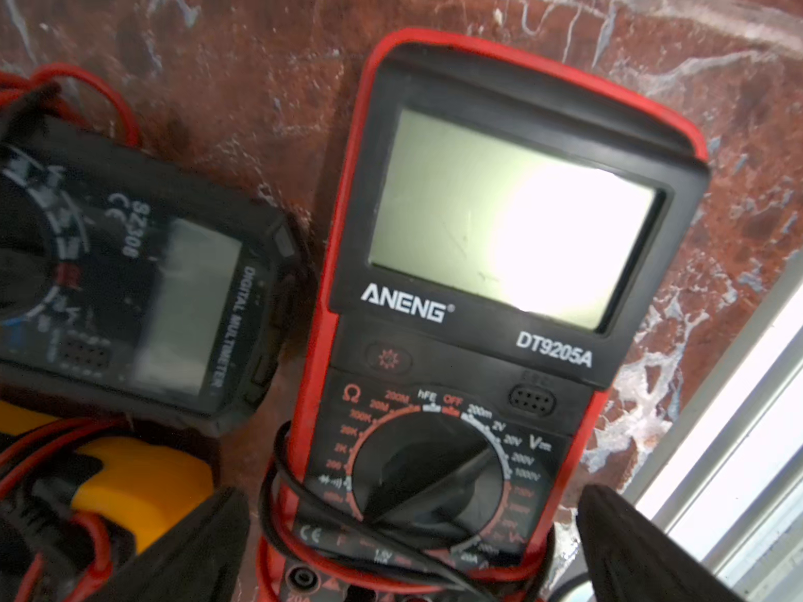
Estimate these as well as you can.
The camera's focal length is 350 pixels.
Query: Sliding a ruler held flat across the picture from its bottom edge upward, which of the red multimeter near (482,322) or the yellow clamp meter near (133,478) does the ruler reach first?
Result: the yellow clamp meter
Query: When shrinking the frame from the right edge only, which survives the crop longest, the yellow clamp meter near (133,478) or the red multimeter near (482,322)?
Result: the yellow clamp meter
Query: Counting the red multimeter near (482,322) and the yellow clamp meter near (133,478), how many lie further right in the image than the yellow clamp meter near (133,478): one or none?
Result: one
